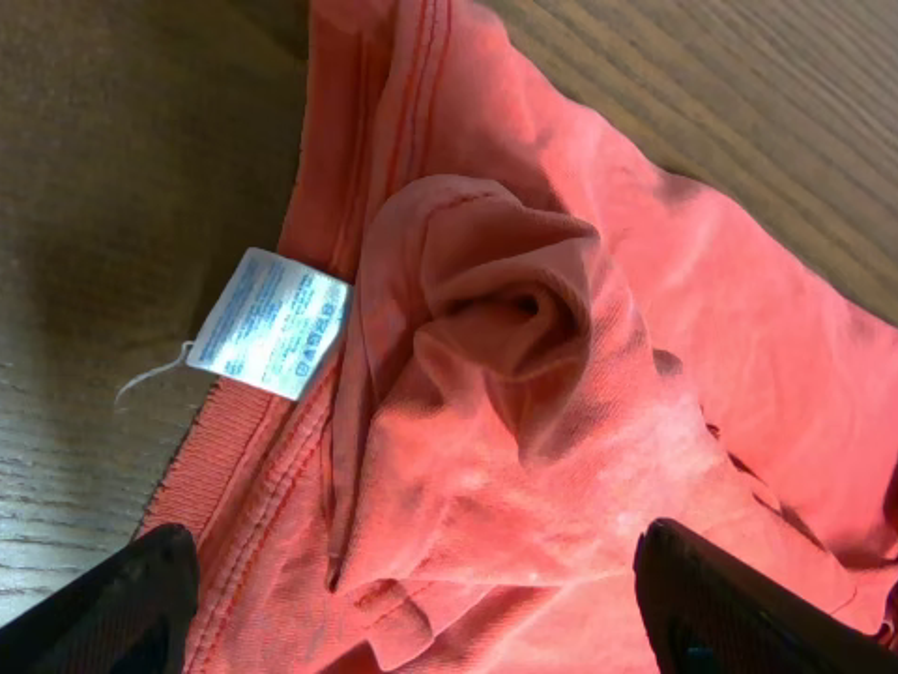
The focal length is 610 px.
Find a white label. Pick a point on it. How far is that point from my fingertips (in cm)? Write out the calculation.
Where the fingertips would meet: pixel (412, 555), depth ≈ 9.5 cm
White label: pixel (274, 324), depth ≈ 14.6 cm
Ahead = object depth - fingertip depth = 14.6 - 9.5 = 5.1 cm
Right of the fingertips ≈ -3.4 cm
Down from the fingertips ≈ -3.7 cm
Straight-line distance = √(ahead² + right² + down²) = √(5.1² + (-3.4)² + (-3.7)²) = 7.2 cm
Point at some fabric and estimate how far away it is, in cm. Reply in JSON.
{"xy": [603, 373], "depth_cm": 14.1}
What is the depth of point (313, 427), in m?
0.154
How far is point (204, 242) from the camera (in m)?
0.147
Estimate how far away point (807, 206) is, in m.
0.244
